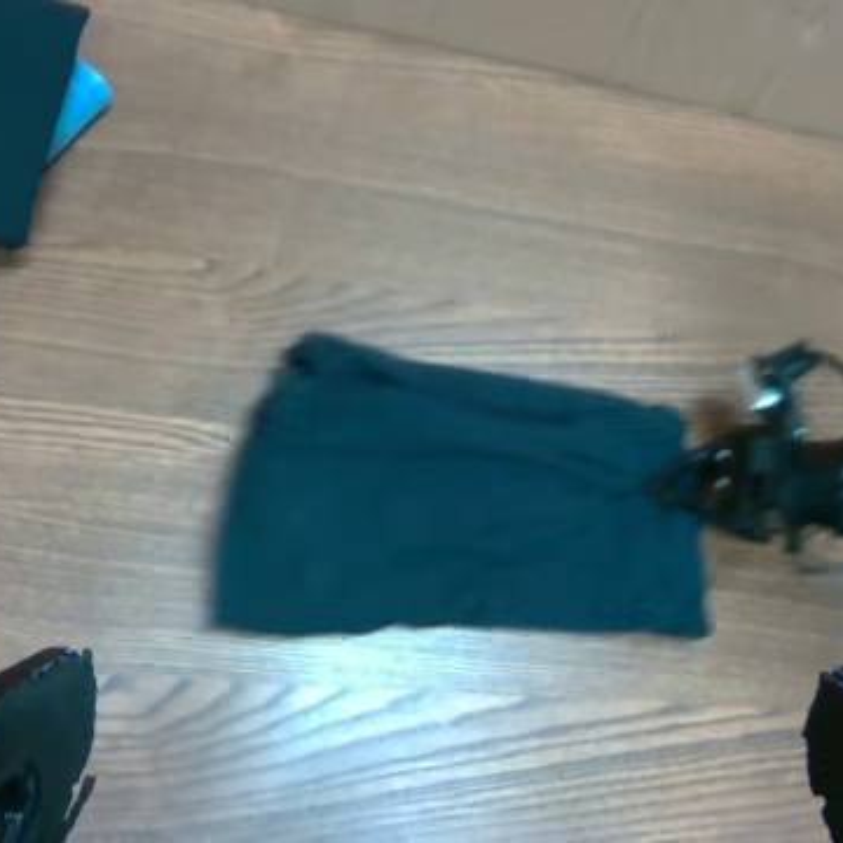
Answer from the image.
end effector tip to the shirt @ (x=455, y=516) distance	418 millimetres
